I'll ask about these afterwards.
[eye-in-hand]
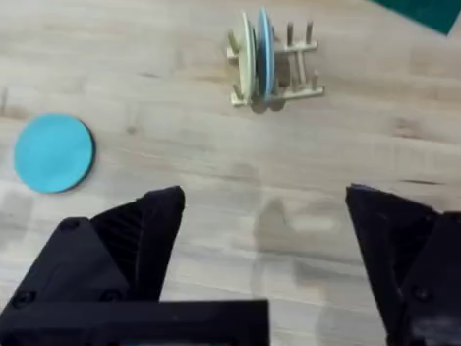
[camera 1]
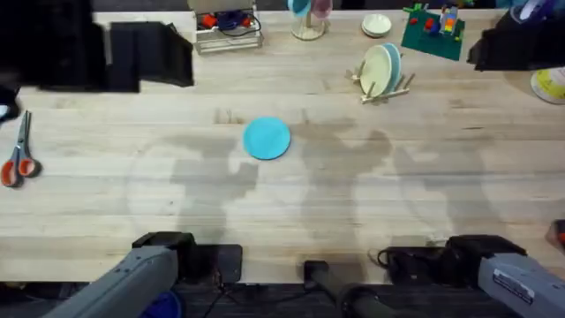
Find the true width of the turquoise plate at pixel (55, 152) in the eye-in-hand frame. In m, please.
0.121
